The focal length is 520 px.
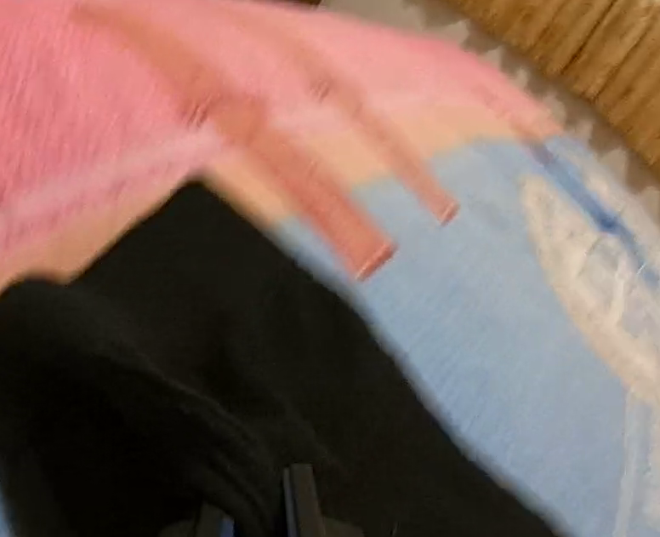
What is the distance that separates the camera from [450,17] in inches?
86.81

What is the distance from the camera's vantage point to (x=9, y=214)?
0.19 m

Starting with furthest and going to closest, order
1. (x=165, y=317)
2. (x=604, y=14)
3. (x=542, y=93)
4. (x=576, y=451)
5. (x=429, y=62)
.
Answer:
(x=542, y=93)
(x=604, y=14)
(x=429, y=62)
(x=576, y=451)
(x=165, y=317)

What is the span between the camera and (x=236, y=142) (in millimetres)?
286

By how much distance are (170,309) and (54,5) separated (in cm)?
28.6

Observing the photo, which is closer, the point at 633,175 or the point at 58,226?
the point at 58,226

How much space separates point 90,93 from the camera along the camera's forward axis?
254 mm

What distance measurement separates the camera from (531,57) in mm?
2034

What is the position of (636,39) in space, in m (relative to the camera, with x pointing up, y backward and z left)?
(0.989, -1.763, -1.291)

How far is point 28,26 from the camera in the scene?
0.28m

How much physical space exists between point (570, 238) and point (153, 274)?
47.3cm

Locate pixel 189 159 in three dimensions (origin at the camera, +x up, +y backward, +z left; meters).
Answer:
(0.057, -0.257, 0.070)

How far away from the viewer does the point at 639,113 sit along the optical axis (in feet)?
6.10

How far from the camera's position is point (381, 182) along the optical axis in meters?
0.35

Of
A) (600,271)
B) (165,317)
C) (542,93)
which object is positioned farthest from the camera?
(542,93)

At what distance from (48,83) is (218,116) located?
99 millimetres

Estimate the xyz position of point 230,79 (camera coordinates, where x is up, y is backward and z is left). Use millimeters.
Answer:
(125, -325, 61)

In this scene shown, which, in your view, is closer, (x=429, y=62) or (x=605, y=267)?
(x=605, y=267)

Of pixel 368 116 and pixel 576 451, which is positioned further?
pixel 368 116

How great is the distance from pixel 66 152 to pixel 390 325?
0.18 metres

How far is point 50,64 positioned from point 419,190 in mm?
257

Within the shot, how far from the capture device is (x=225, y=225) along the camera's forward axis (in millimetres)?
225

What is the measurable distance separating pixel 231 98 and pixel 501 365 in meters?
0.23
